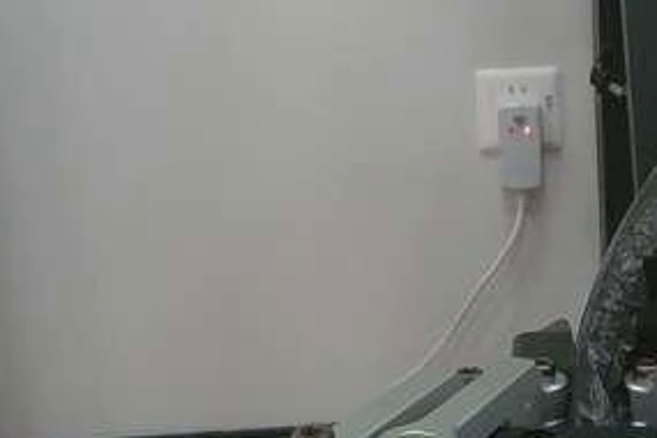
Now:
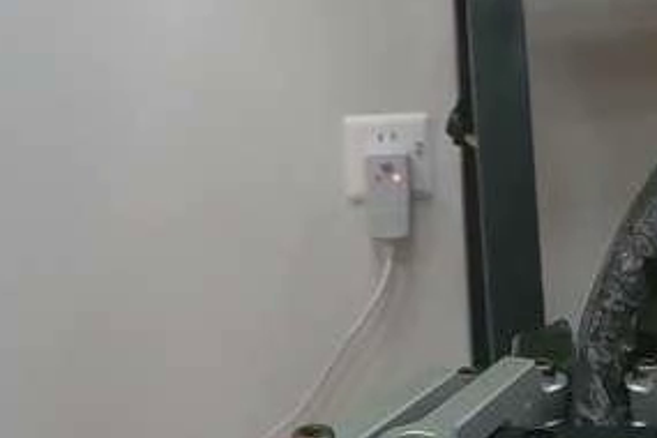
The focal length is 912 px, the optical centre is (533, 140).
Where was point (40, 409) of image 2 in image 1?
[191, 348]
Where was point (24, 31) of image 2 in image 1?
out of view
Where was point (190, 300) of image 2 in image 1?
[330, 248]
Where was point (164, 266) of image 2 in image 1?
[306, 214]
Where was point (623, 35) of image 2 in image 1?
out of view
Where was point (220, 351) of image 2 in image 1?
[358, 297]
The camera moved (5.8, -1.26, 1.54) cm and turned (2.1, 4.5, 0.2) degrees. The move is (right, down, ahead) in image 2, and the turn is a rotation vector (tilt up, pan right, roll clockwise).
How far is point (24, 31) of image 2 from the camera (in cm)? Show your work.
Match in image 1: out of view, so can't triangulate
Estimated depth ≈ 86.0 cm
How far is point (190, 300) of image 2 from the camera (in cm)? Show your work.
Match in image 1: (330, 248)
Lens distortion: small
Corrected for the turn = (330, 248) rotated by (-2.1, -4.5, -0.2) degrees = (253, 286)
Disparity in x = 253 − 190 = 63 px
Pixels from centre = 253 − 533 = -280 px
Depth = (focal length × move right − pixels from centre × move ahead) / disparity = (912 × 5.8 − (-280) × 1.54) / 63 = (5289.6 − (-431.2)) / 63 = 5720.8 / 63 = 90.8 cm
